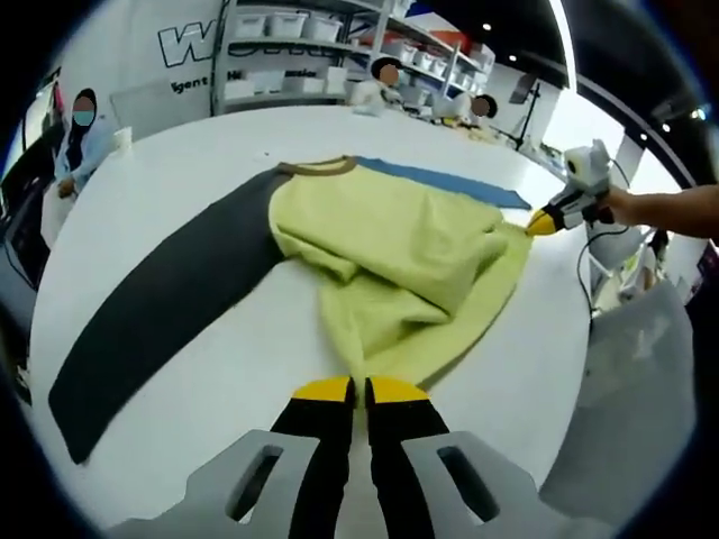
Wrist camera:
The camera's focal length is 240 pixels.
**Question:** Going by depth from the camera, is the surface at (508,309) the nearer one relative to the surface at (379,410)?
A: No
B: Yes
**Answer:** A

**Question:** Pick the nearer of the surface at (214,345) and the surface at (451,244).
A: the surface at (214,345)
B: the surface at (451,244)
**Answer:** A

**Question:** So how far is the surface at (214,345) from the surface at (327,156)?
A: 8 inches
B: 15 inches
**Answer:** B

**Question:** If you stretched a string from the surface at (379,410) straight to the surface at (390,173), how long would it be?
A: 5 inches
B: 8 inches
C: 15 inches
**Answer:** C

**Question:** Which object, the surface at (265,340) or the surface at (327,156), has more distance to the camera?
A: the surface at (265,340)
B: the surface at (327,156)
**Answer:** B

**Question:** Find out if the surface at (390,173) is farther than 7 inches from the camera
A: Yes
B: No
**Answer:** A

